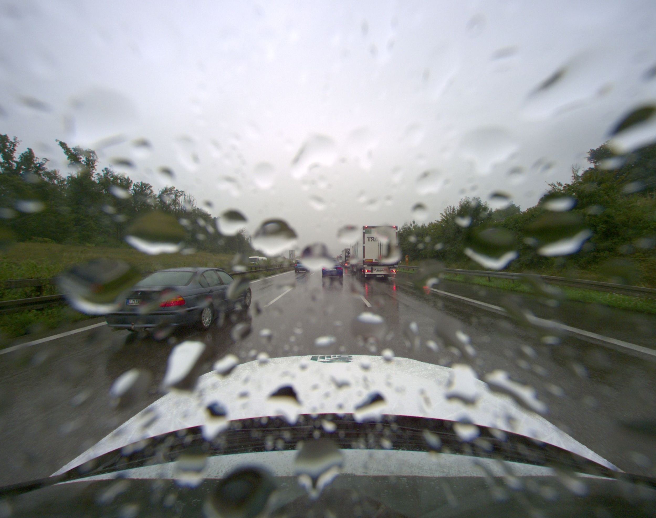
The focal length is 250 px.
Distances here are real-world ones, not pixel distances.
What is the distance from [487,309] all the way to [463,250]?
19643 millimetres

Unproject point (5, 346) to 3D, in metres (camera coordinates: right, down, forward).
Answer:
(-6.57, 1.76, 5.19)

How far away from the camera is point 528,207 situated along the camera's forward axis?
1778 cm

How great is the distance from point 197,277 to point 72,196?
7070 cm

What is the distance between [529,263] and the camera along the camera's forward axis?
16.2 metres

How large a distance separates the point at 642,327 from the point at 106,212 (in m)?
95.0

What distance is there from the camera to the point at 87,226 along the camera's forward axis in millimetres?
51630

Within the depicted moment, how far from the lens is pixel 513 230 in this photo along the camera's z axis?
60.6ft

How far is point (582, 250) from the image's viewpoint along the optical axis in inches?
527

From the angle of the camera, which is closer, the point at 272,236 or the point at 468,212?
the point at 468,212

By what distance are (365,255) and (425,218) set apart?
4959 mm

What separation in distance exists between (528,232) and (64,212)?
67.2m

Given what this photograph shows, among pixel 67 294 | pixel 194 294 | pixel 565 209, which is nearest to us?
pixel 194 294

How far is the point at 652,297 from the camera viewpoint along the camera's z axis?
725 cm

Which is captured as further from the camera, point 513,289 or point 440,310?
point 513,289

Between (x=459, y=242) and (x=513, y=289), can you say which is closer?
(x=513, y=289)

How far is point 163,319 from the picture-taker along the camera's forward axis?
181 inches

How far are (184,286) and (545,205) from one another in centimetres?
2090

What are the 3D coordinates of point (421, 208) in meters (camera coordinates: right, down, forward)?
(6.71, -3.56, 18.17)

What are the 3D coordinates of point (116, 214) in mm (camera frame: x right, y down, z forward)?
(-56395, -11797, 67987)

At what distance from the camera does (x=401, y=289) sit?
1857cm

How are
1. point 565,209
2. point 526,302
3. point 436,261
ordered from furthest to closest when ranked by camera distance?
1. point 436,261
2. point 565,209
3. point 526,302

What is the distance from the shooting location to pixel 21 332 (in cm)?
555
